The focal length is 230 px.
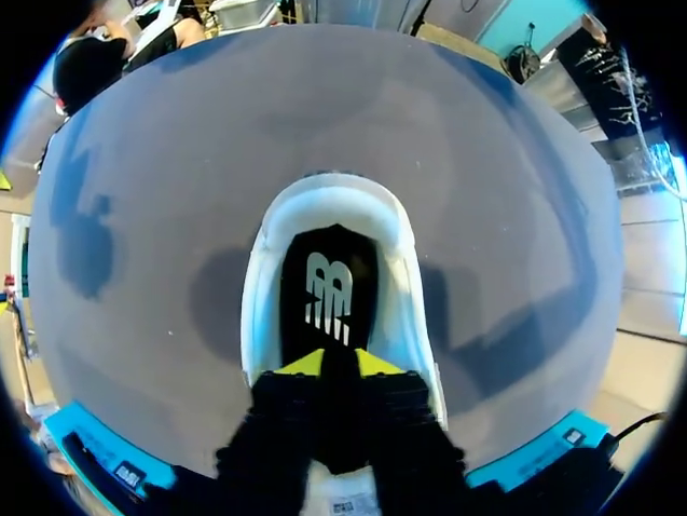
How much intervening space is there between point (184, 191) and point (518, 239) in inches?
13.65

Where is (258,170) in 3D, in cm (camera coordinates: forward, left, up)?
(17.7, 7.3, 7.6)

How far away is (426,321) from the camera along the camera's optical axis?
187 millimetres

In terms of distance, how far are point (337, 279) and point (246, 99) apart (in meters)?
0.203

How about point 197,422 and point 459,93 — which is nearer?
point 197,422

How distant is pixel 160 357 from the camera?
6.40 inches

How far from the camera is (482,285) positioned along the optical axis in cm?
19.3

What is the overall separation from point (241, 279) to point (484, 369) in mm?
262

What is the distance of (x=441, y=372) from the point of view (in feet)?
0.616

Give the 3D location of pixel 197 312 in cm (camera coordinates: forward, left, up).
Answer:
(16.9, 12.9, -4.8)

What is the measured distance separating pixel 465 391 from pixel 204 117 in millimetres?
403

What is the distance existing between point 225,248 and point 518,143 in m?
0.360

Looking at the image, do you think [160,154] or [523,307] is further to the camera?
[523,307]

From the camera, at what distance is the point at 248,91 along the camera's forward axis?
0.579 feet

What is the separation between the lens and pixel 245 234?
0.175 meters

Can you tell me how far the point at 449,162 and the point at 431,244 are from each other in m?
0.086

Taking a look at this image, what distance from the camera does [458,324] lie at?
7.48 inches

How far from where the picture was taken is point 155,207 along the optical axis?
166 millimetres

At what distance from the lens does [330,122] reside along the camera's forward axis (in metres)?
0.183

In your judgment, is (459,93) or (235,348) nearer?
(235,348)

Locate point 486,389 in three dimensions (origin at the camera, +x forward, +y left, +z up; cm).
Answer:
(19.3, -16.7, -15.0)
